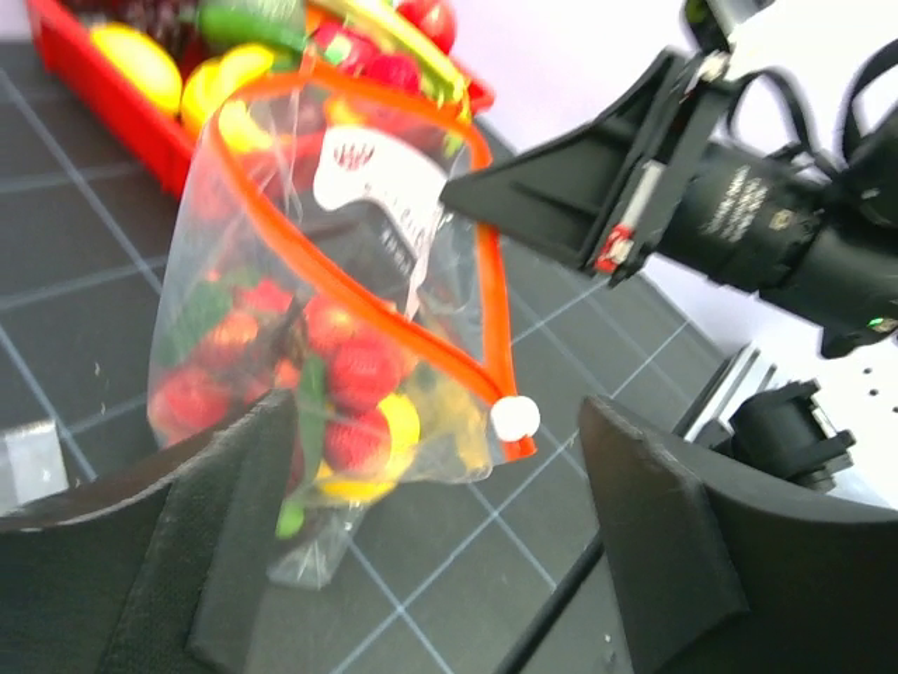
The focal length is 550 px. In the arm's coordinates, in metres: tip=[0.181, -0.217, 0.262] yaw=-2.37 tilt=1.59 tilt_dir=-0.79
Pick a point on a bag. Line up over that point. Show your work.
Bag: pixel (323, 277)
Going straight down, the gripper lands at: (270, 630)
Gap right in the picture ≈ -0.035 m (as if seen from straight overhead; perspective puts the point's pixel right of the landing spot)
Gap up in the picture ≈ 0.054 m
Picture right, in the arm's axes = (cos(yaw), sin(yaw)) = (cos(-2.37), sin(-2.37)) = (-0.717, -0.697)
Picture up, in the arm's axes = (-sin(yaw), cos(yaw)) = (0.697, -0.717)
Move = gap right × picture right + gap up × picture up = -0.035 × (-0.717, -0.697) + 0.054 × (0.697, -0.717) = (0.063, -0.014) m
Target = tip + move = (0.181, -0.217) + (0.063, -0.014) = (0.244, -0.231) m
Length of the move = √(0.063² + (-0.014)²) = 0.065 m
Lined up before the move (within 0.02 m)? 0.065 ≥ 0.02, so no
